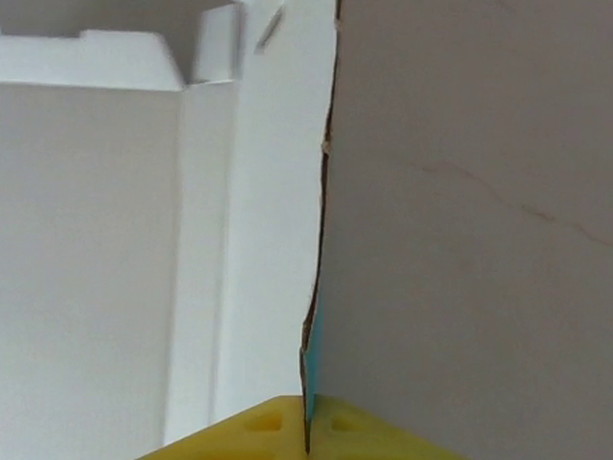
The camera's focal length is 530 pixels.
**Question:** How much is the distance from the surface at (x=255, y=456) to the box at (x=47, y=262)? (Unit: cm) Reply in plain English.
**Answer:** Between the surface at (x=255, y=456) and the box at (x=47, y=262), the distance is 23.2 centimeters.

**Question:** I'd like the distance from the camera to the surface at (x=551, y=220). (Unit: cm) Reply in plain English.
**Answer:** From the look of it, the surface at (x=551, y=220) is 27.1 centimeters from the camera.

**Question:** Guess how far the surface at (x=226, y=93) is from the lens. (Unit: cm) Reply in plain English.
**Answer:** Seen from the camera, the surface at (x=226, y=93) lies at a depth of 28.5 centimeters.

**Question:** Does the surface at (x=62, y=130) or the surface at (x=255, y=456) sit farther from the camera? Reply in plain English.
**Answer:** Of the surface at (x=62, y=130) and the surface at (x=255, y=456), the more distant from the viewpoint is the surface at (x=62, y=130).

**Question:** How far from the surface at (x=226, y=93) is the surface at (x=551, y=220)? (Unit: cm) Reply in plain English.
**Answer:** Measured in 3D, the distance from the surface at (x=551, y=220) to the surface at (x=226, y=93) is 18.3 centimeters.

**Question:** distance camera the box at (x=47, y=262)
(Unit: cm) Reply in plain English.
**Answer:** Looking through the camera, the box at (x=47, y=262) is about 26.6 centimeters away.

